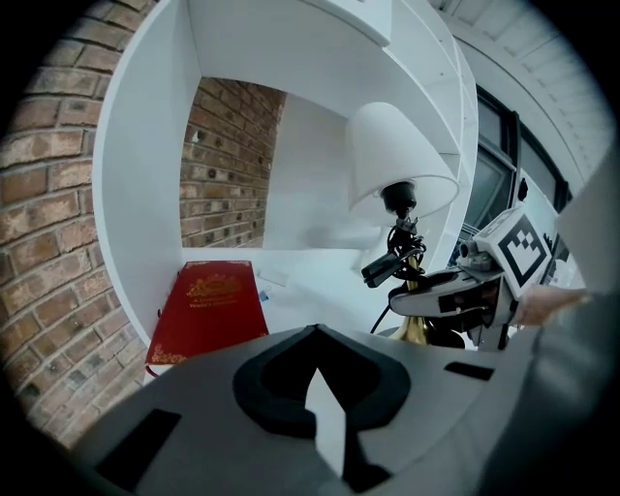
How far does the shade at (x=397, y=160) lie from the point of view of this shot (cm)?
11.8
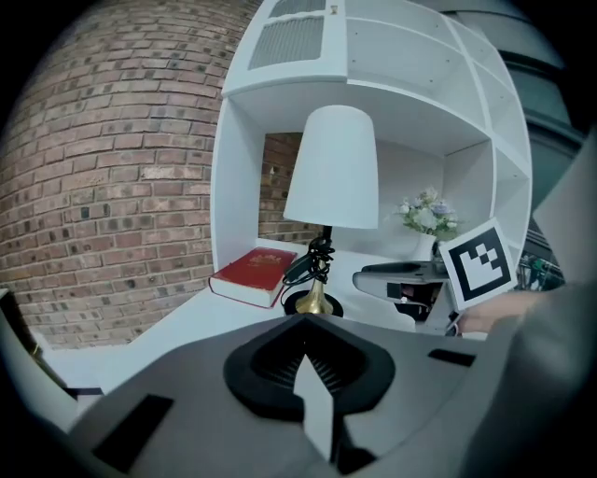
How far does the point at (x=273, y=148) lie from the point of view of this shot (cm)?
60.3
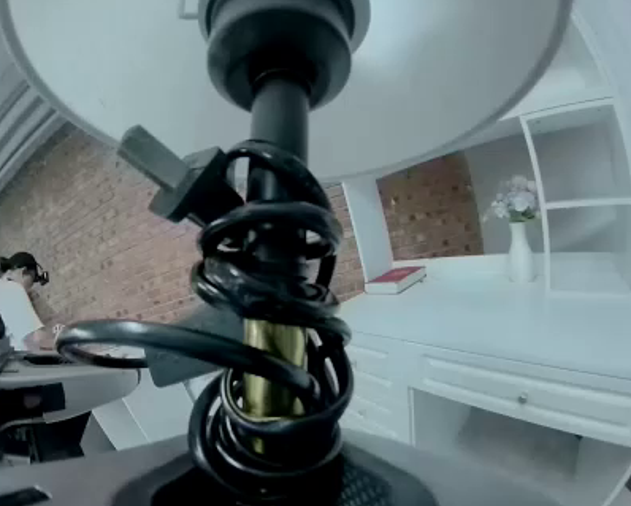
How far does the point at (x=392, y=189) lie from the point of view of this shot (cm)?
134.2
